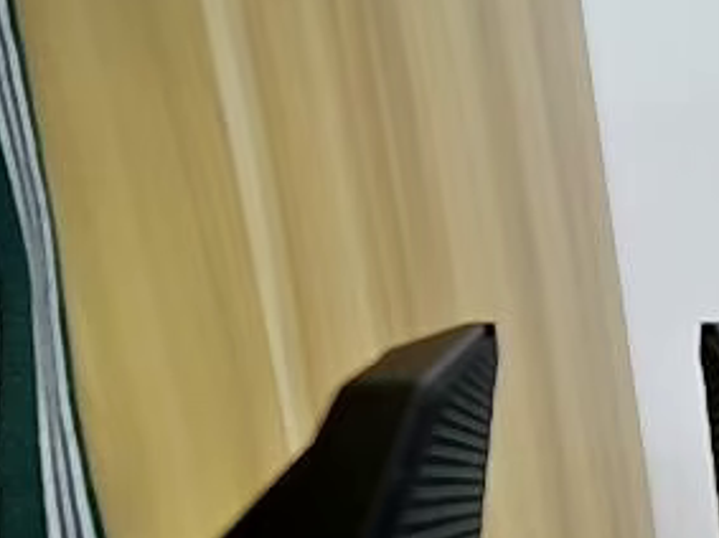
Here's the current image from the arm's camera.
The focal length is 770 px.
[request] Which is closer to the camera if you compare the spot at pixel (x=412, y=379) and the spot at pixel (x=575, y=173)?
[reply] Between the spot at pixel (x=412, y=379) and the spot at pixel (x=575, y=173), the lens is nearest to the spot at pixel (x=412, y=379).
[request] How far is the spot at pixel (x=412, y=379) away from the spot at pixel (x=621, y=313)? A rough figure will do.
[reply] The distance from the spot at pixel (x=412, y=379) to the spot at pixel (x=621, y=313) is 0.51 m.
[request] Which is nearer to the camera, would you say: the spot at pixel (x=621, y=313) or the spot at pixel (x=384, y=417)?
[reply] Comparing the spot at pixel (x=621, y=313) and the spot at pixel (x=384, y=417), the smaller distance from the camera belongs to the spot at pixel (x=384, y=417).
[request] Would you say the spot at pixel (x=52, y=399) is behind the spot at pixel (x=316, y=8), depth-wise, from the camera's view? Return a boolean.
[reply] False
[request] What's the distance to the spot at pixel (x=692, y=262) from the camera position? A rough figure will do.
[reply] The spot at pixel (x=692, y=262) lies at roughly 0.51 m from the camera.
